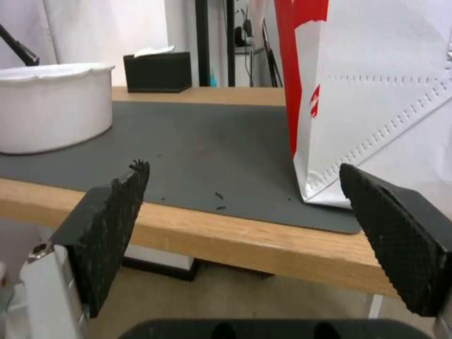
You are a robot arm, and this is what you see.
i need the depth for the black tissue box at (165, 72)
From where the picture was taken, the black tissue box at (165, 72) is about 76.8 centimeters away.

Before I go further, how long is the black tissue box at (165, 72)?
Along its longest axis, the black tissue box at (165, 72) measures 22.7 centimeters.

I want to know how far the bag at (366, 64) is from the camera.
The bag at (366, 64) lies at roughly 19.6 centimeters from the camera.

